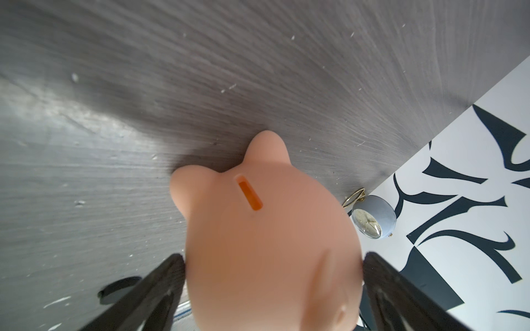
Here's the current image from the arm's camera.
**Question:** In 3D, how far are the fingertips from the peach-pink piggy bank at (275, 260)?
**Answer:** 25 millimeters

